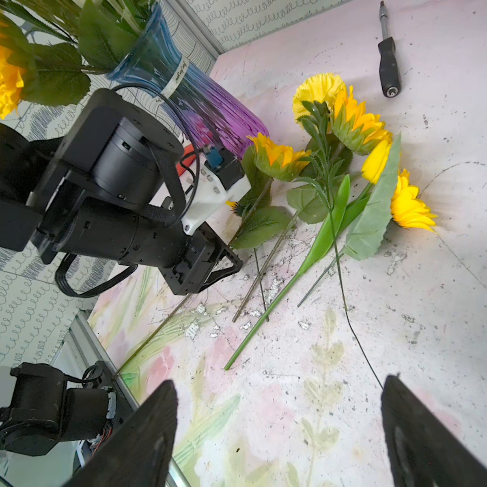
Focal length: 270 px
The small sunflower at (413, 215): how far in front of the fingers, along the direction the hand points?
15.8 centimetres
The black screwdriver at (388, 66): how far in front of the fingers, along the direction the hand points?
32.7 centimetres
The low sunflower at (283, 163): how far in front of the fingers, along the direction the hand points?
25.2 centimetres
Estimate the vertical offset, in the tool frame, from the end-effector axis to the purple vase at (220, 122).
up: 5.2 centimetres
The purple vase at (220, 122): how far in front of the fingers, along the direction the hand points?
34.6 centimetres
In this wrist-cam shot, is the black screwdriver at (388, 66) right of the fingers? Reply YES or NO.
YES
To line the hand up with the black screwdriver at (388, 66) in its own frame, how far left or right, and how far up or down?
right: 13.7 centimetres; up: 11.4 centimetres
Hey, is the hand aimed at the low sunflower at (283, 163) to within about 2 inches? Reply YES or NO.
YES
